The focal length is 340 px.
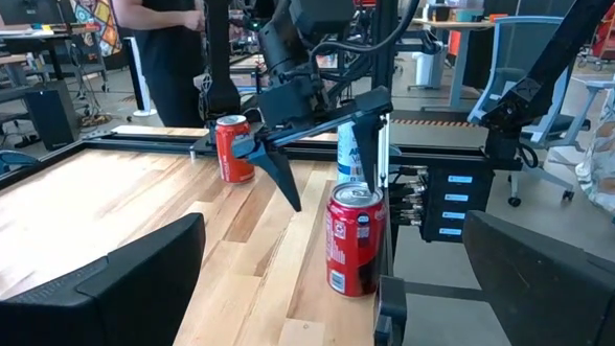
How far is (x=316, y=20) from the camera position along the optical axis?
296mm

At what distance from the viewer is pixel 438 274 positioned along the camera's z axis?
5.379ft

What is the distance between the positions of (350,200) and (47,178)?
688mm

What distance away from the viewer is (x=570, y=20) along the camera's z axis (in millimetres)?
563

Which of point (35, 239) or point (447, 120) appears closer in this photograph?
point (35, 239)

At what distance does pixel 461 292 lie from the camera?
1.518 m

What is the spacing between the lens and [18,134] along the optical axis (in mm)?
3438

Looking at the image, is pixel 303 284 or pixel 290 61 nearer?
pixel 290 61

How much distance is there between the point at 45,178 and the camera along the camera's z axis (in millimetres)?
701

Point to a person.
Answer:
[165, 43]

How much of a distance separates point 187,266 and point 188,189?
0.585 m

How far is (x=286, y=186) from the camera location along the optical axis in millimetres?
383

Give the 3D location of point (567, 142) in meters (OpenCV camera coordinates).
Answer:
(1.573, -0.184, 2.046)

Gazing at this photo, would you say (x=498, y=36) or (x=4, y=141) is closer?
(x=498, y=36)

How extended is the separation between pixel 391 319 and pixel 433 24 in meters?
3.970

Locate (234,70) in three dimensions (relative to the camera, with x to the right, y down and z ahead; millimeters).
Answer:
(-439, -619, 2033)

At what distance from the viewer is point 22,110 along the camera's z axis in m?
3.747

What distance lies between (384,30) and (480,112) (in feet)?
7.036
